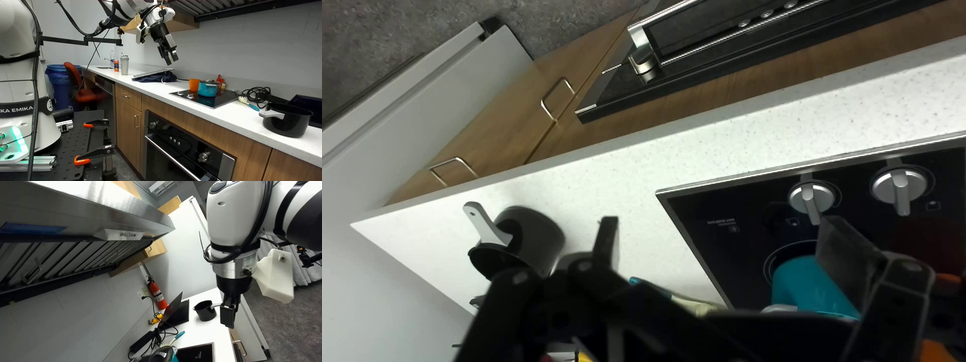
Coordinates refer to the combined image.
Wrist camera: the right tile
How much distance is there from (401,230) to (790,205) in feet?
2.27

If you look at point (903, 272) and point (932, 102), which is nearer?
point (903, 272)

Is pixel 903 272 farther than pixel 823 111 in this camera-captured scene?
No

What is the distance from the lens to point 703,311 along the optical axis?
58.8 cm

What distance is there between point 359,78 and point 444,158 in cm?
94.9

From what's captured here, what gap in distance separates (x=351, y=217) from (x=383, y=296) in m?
0.18

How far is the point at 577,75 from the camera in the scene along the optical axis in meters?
0.76

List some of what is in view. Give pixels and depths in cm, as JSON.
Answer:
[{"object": "teal pot", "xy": [808, 282], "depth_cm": 40.9}]

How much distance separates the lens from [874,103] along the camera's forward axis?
30.4cm

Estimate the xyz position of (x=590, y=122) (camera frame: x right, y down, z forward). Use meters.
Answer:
(-0.081, -0.088, 0.549)

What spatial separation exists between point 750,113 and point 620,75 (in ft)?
0.97

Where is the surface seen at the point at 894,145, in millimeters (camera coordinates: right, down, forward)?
(218, -32, 324)

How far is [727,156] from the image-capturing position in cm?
38.2

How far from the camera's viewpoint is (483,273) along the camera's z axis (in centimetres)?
54.4

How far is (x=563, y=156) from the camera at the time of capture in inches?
18.31

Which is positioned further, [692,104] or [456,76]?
[456,76]

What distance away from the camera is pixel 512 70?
4.003 feet

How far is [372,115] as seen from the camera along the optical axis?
854mm
